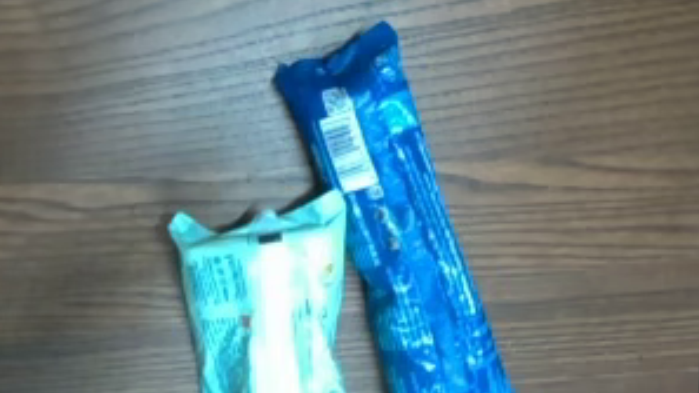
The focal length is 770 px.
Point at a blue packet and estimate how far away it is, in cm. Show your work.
Position in the image: (344, 90)
Endpoints: (351, 254), (449, 221)
Size in the image = √((449 - 351)² + (254 - 221)²) = 103 px
Actual size ≈ 4.7 cm
Depth = focal length · actual size / size in the image = 770 · 4.7 / 103 = 35.1 cm
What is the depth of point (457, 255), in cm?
35.1
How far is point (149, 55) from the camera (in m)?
0.362
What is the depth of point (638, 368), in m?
0.404
